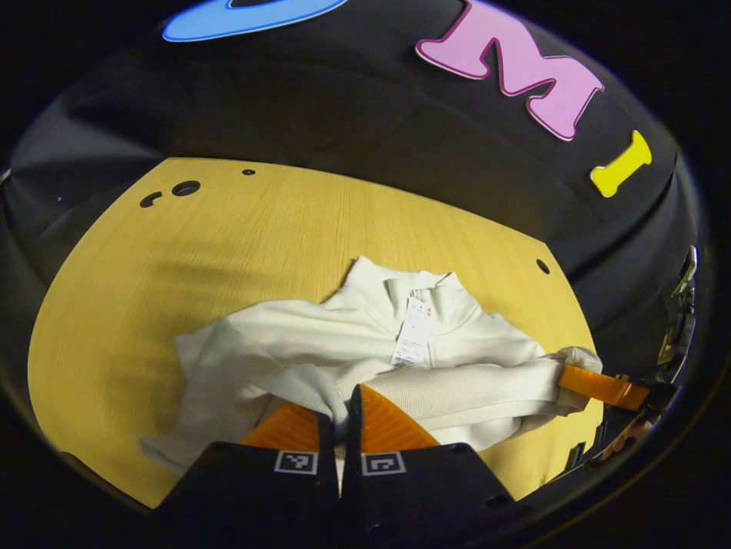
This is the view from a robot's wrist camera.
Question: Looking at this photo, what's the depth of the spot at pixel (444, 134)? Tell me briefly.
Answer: The camera is 0.430 m from the spot at pixel (444, 134).

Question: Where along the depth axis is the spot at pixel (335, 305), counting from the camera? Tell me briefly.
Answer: Somewhere near 0.300 m.

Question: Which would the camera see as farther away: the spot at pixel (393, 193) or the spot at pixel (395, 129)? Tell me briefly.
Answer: That's the spot at pixel (393, 193).

